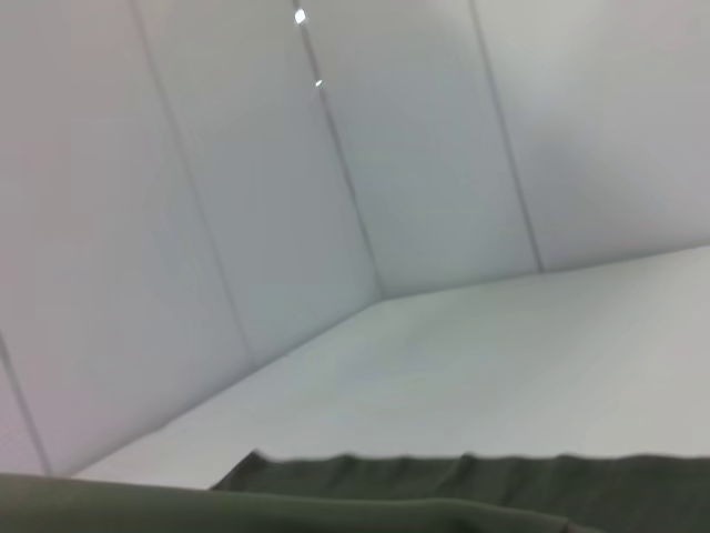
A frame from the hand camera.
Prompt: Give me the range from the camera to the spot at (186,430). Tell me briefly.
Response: The camera is 0.98 meters from the spot at (186,430).

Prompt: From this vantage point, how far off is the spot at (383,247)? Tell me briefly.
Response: 1.47 meters, roughly.

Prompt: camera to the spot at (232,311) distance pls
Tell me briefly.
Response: The spot at (232,311) sits about 1.21 meters away.

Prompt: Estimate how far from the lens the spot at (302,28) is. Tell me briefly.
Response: It's roughly 1.43 meters from the lens.

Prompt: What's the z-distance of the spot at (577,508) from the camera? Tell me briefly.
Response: It's about 0.45 meters away.

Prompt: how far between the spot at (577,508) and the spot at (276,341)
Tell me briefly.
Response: About 0.88 meters apart.

